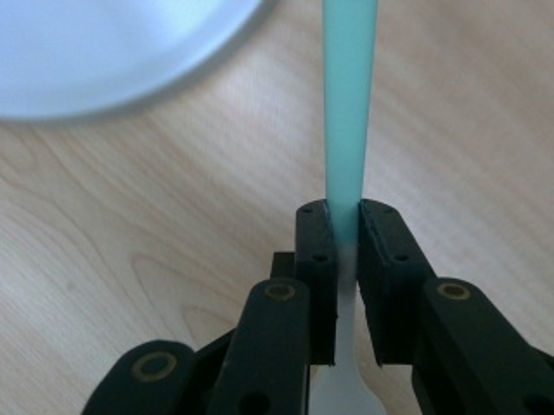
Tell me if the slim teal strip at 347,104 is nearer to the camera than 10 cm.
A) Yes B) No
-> A)
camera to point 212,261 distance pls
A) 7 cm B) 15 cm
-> B)
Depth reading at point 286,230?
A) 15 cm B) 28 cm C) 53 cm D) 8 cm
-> A)
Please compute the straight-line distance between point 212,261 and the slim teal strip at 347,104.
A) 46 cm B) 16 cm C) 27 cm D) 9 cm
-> D)
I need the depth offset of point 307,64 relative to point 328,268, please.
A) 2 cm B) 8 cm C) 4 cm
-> B)
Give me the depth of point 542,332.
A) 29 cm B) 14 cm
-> B)
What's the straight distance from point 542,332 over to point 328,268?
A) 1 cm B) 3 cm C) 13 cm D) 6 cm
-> C)
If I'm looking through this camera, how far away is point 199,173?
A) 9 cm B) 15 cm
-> B)
